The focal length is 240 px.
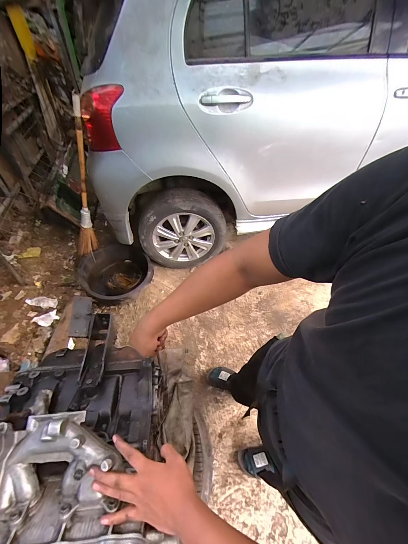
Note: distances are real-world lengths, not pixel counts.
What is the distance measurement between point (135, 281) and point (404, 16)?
2121mm

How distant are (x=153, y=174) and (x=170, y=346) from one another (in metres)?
0.95

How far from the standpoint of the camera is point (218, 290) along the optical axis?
1.312 ft

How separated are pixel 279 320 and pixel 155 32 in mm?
1492

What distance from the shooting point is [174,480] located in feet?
1.21

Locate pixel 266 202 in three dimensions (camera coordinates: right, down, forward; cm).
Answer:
(35.7, -39.7, 136.8)

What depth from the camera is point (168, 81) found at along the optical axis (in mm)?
988

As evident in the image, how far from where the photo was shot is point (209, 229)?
1488mm

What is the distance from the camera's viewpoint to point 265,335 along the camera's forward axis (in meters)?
1.42

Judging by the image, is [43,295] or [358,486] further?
[43,295]

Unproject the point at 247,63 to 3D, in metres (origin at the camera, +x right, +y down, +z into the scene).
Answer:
(0.169, -0.807, 0.926)

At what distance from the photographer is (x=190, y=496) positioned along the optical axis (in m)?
0.35

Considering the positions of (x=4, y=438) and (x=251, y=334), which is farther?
(x=251, y=334)

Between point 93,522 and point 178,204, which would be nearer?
point 93,522

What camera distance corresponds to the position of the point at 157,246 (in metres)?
1.55

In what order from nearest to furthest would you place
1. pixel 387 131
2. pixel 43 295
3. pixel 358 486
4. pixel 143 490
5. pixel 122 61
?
pixel 358 486 → pixel 143 490 → pixel 122 61 → pixel 387 131 → pixel 43 295

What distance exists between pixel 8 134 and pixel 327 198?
202.0cm

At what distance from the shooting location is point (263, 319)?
1492 mm

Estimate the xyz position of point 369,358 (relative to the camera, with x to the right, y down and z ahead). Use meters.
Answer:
(0.133, 0.069, 0.192)

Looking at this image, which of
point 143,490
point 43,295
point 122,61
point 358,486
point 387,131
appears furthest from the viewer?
point 43,295

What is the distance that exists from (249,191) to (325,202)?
3.614 ft

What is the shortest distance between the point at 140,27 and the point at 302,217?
1.20m

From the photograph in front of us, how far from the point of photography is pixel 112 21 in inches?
35.95
